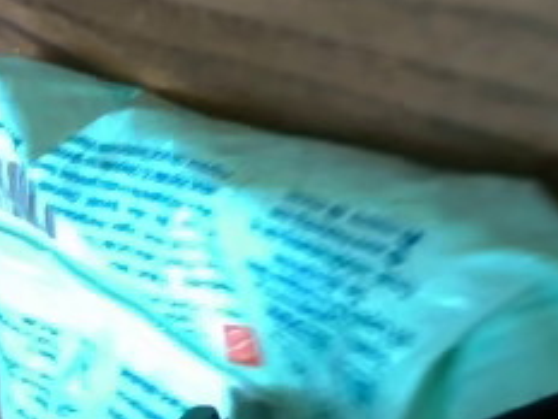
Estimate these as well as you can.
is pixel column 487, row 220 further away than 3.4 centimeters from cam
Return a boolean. True
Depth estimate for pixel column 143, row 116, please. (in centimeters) 11.7
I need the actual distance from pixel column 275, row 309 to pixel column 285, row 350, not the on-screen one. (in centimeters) 0.5
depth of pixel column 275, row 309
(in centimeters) 9.1
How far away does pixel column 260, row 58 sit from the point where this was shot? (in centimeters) 11.4
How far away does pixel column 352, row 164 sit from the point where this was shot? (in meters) 0.095
